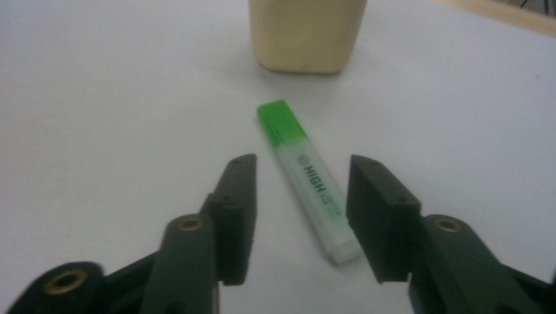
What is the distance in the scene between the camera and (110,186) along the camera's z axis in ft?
0.605

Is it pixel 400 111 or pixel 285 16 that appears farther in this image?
pixel 400 111

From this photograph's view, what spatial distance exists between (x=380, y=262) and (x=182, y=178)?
0.146 m

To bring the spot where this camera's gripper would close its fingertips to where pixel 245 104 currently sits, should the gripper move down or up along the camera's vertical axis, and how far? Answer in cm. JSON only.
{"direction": "up", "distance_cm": 4.9}

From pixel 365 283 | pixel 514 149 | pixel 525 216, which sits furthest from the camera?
pixel 514 149

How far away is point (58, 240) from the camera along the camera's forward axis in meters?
0.164

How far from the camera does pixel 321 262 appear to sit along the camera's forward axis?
0.535 ft

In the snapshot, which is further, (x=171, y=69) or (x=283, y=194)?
(x=171, y=69)

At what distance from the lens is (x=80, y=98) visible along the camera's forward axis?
0.227 m

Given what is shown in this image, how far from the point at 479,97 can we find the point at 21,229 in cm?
34.6

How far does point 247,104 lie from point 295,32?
0.213ft

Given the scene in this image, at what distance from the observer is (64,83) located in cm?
23.6

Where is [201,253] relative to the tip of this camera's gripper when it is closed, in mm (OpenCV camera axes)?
(-25, 14, -53)

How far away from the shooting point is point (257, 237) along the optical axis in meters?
0.169

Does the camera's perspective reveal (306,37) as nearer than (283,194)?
No

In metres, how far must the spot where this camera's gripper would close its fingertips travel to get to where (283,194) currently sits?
0.076

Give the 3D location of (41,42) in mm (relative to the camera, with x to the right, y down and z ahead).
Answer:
(-219, -106, 262)

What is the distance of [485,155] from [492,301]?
202 millimetres

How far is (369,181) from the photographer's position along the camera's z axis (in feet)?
0.273

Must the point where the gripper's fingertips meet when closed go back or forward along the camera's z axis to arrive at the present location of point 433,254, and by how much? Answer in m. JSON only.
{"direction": "back", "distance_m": 0.051}

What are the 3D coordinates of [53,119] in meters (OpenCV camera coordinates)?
(-0.170, -0.028, 0.214)

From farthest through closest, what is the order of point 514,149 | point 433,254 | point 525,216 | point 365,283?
point 514,149, point 525,216, point 365,283, point 433,254

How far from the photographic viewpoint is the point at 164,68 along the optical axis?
249 millimetres

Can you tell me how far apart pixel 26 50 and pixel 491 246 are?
0.396 m

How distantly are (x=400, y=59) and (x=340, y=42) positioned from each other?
86 millimetres

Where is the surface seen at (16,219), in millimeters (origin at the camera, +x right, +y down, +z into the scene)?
(-157, 38, 170)

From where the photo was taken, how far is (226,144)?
0.206m
